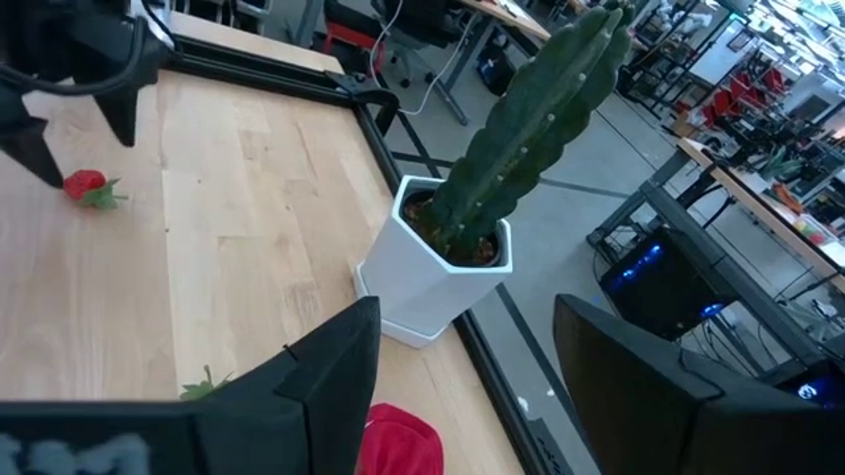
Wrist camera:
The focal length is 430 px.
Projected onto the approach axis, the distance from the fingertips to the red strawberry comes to 28.1 cm.
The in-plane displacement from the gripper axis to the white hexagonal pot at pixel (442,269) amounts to 0.5 cm right and 9.9 cm down.
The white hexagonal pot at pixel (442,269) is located 26.4 cm from the end effector's fingertips.
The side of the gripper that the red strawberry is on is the left.
